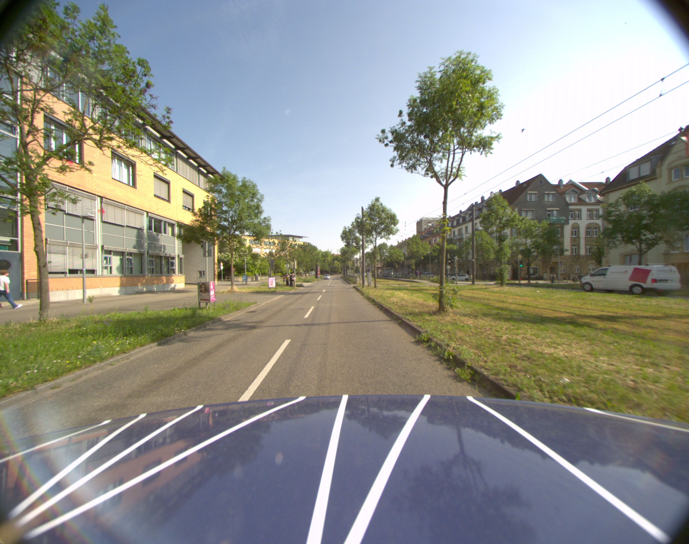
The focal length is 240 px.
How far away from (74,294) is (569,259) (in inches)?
2713

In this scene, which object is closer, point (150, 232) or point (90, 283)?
point (90, 283)

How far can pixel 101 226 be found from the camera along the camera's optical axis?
15716mm

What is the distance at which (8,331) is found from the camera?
6647 millimetres

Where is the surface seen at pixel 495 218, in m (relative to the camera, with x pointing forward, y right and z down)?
(21.39, 13.18, -4.93)

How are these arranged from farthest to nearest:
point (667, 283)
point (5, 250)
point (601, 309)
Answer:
point (667, 283)
point (5, 250)
point (601, 309)

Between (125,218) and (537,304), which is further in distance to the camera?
(125,218)

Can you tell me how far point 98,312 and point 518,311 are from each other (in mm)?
17489

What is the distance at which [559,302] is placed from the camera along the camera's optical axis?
11.8m

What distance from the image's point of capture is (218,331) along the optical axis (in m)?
7.71

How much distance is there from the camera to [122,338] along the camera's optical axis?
19.7ft

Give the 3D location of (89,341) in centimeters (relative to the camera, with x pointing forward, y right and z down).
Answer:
(600, -636, 166)

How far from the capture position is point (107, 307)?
1184cm

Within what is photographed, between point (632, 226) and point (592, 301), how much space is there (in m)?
15.5

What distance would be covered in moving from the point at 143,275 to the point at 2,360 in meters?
17.1

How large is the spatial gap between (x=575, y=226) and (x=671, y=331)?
5676 centimetres

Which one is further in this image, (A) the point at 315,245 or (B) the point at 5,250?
(A) the point at 315,245

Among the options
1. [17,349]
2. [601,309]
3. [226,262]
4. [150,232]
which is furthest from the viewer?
[226,262]

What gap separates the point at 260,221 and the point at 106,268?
1068 centimetres

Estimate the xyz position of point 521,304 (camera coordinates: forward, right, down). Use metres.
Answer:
(11.35, 8.24, 1.40)

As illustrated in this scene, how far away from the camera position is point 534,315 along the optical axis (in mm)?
8734

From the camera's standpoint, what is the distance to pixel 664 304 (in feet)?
34.1

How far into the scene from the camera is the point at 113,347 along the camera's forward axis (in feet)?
17.8
